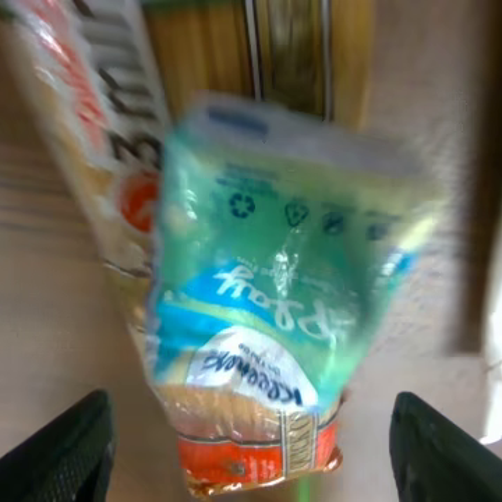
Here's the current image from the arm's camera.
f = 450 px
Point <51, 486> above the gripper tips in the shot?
No.

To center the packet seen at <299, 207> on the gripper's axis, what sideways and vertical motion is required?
Shift 0.9 cm right and 4.4 cm up.

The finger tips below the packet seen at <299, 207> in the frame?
Yes.

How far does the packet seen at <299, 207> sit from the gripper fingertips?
Looks like 4.5 cm.

